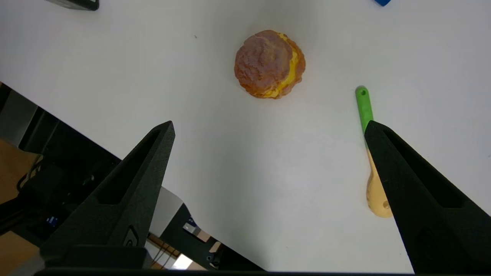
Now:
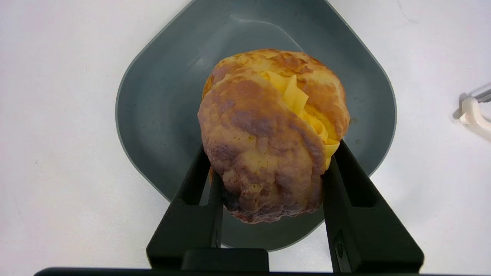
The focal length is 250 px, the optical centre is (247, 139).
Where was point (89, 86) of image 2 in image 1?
out of view
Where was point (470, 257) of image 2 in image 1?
out of view
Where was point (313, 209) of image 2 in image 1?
on the gripper
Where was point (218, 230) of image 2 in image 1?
on the gripper
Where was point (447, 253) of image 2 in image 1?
out of view
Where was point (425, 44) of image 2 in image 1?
out of view
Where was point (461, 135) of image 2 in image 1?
out of view
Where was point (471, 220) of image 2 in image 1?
out of view
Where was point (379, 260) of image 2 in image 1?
on the gripper
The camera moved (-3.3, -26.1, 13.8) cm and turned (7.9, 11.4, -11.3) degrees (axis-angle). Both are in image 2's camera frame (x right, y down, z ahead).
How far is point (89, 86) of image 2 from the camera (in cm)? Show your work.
In image 1: out of view, so can't triangulate
Estimated depth ≈ 14.9 cm
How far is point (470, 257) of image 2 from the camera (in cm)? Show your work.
In image 1: out of view, so can't triangulate
Estimated depth ≈ 18.6 cm
